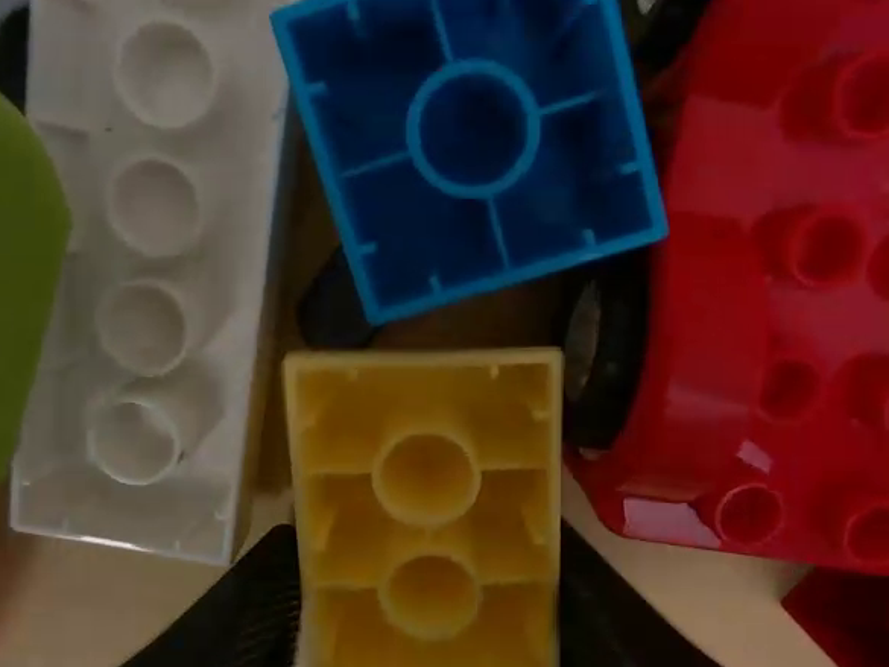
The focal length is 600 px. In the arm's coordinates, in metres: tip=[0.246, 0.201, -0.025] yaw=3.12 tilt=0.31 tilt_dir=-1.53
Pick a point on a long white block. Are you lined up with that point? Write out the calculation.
Long white block: pixel (152, 287)
Where the gripper would land: (418, 553)
Gap right in the image ≈ -0.035 m
Gap up in the image ≈ 0.043 m
Image right, in the arm's axes = (cos(yaw), sin(yaw)) = (cos(3.12), sin(3.12)) = (-1.000, 0.022)
Image up, in the arm's axes = (-sin(yaw), cos(yaw)) = (-0.022, -1.000)
Move = gap right × image right + gap up × image up = -0.035 × (-1.000, 0.022) + 0.043 × (-0.022, -1.000) = (0.034, -0.044) m
Target = tip + move = (0.246, 0.201) + (0.034, -0.044) = (0.280, 0.157) m
Length of the move = √(0.034² + (-0.044)²) = 0.056 m
Lined up (within 0.02 m)? 0.056 ≥ 0.02, so no
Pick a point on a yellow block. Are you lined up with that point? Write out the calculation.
Yellow block: pixel (429, 508)
Where the gripper would land: (418, 553)
Gap right in the image ≈ 0.002 m
Gap up in the image ≈ 0.018 m
Image right, in the arm's axes = (cos(yaw), sin(yaw)) = (cos(3.12), sin(3.12)) = (-1.000, 0.022)
Image up, in the arm's axes = (-sin(yaw), cos(yaw)) = (-0.022, -1.000)
Move = gap right × image right + gap up × image up = 0.002 × (-1.000, 0.022) + 0.018 × (-0.022, -1.000) = (-0.002, -0.018) m
Target = tip + move = (0.246, 0.201) + (-0.002, -0.018) = (0.244, 0.183) m
Length of the move = √((-0.002)² + (-0.018)²) = 0.018 m
Lined up (within 0.02 m)? 0.018 < 0.02, so yes
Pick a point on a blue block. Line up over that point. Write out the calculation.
Blue block: pixel (471, 128)
Where the gripper would land: (418, 553)
Gap right in the image ≈ 0.007 m
Gap up in the image ≈ 0.061 m
Image right, in the arm's axes = (cos(yaw), sin(yaw)) = (cos(3.12), sin(3.12)) = (-1.000, 0.022)
Image up, in the arm's axes = (-sin(yaw), cos(yaw)) = (-0.022, -1.000)
Move = gap right × image right + gap up × image up = 0.007 × (-1.000, 0.022) + 0.061 × (-0.022, -1.000) = (-0.008, -0.061) m
Target = tip + move = (0.246, 0.201) + (-0.008, -0.061) = (0.238, 0.140) m
Length of the move = √((-0.008)² + (-0.061)²) = 0.062 m
Lined up before moving (within 0.02 m)? 0.062 ≥ 0.02, so no
